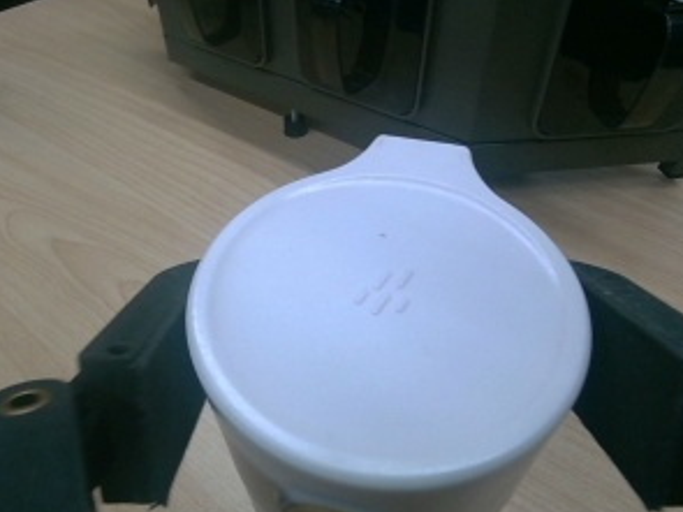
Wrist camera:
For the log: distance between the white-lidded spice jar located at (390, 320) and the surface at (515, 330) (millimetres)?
18
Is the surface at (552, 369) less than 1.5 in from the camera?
no
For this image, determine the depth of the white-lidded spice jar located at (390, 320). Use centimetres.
7.5
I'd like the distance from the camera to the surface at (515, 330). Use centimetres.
7.4
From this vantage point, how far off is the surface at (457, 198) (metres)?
0.093
